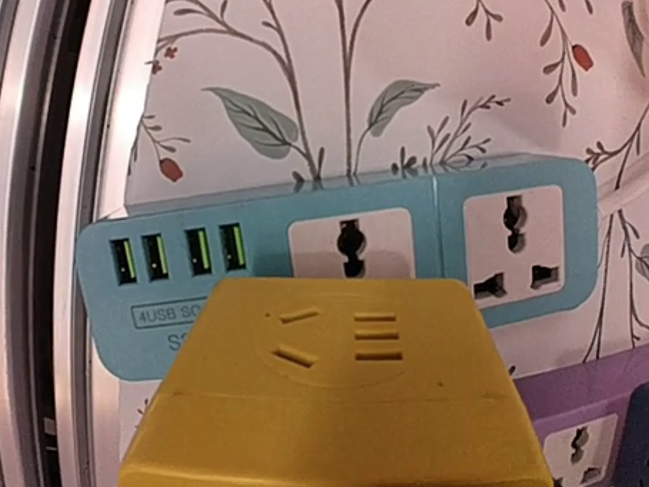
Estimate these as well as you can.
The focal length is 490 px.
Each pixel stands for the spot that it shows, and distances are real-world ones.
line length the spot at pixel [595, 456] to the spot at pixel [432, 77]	15.6cm
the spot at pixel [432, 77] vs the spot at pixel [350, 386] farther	the spot at pixel [432, 77]
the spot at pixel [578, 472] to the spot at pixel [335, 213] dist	14.1cm
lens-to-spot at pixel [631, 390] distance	15.5cm
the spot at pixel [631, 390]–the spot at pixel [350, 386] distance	14.4cm
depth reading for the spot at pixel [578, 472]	15.9cm
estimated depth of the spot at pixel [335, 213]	12.9cm
